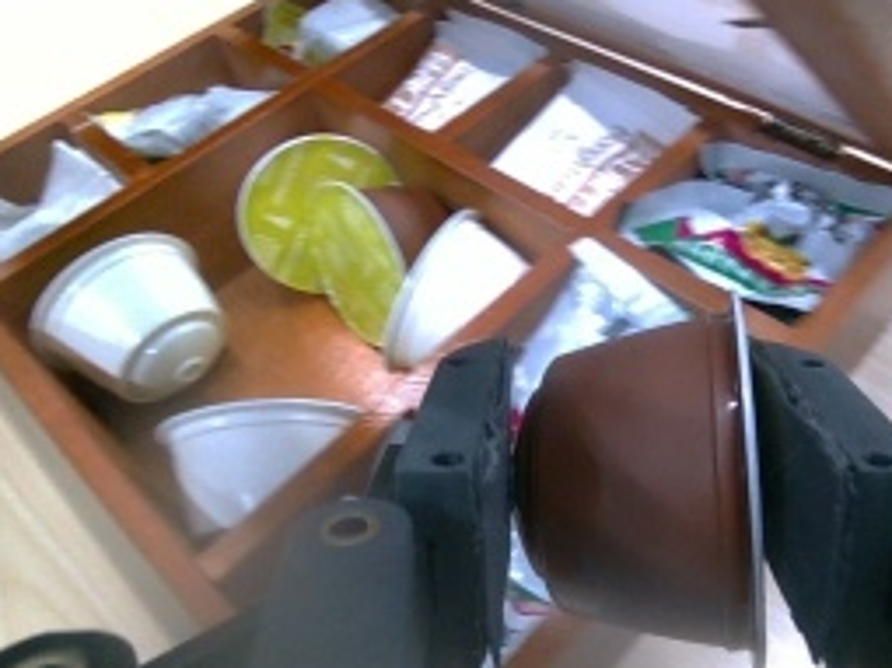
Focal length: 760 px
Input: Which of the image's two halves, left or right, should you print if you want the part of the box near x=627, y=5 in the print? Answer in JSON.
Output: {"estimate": "right"}
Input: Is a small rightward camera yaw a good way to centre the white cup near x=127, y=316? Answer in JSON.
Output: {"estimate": "no"}
